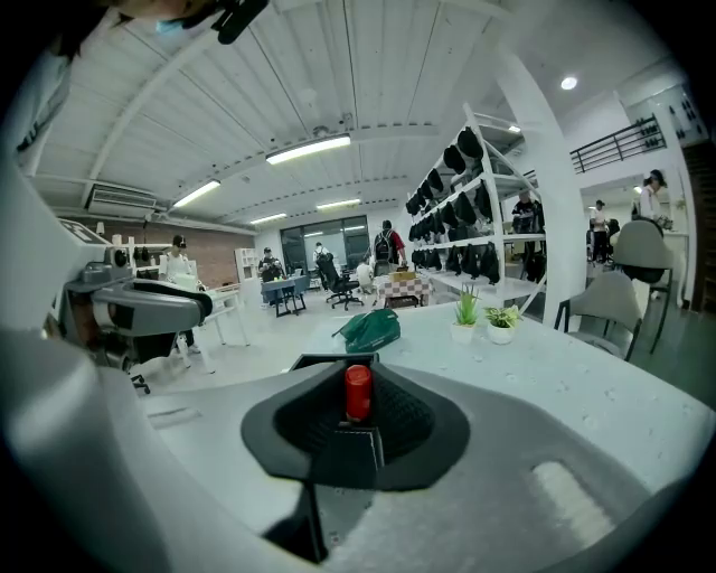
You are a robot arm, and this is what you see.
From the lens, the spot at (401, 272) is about 1.89 m away.
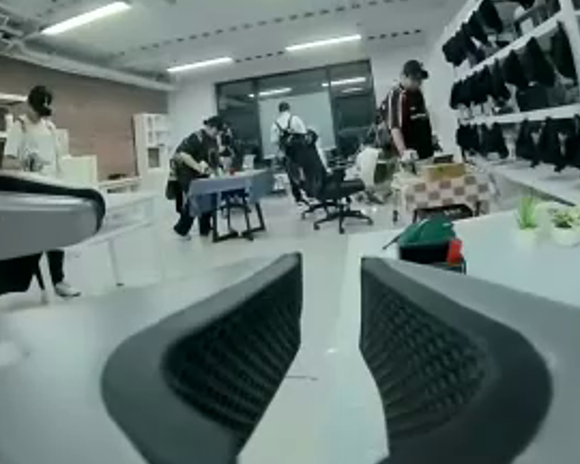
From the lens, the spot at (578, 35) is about 0.83 m away.
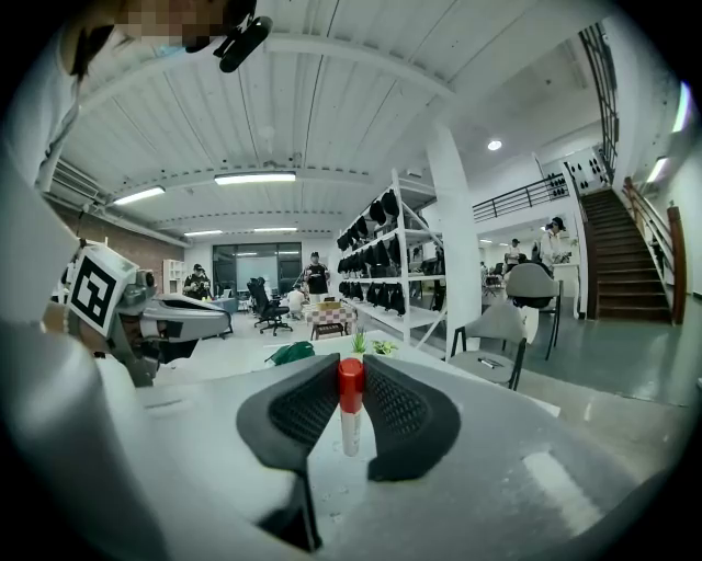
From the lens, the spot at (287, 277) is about 4.26 m away.
